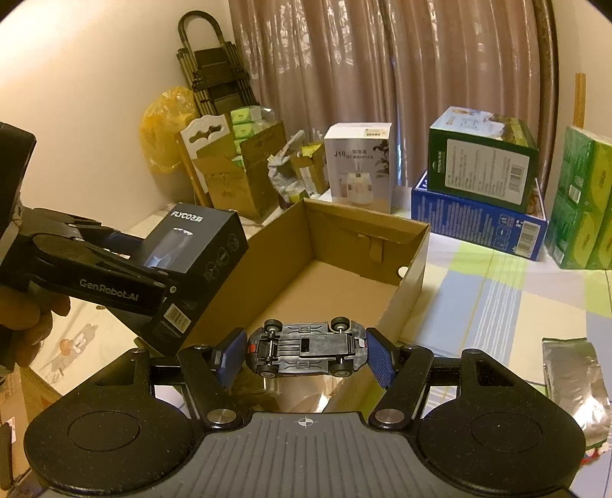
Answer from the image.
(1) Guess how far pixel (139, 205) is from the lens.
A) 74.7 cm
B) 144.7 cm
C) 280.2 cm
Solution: B
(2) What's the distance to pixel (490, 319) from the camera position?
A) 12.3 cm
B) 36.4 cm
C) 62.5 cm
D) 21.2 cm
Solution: B
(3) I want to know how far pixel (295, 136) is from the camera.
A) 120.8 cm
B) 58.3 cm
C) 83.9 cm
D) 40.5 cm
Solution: A
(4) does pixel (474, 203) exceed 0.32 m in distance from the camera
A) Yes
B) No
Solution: A
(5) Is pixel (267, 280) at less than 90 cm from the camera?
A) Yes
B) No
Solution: A
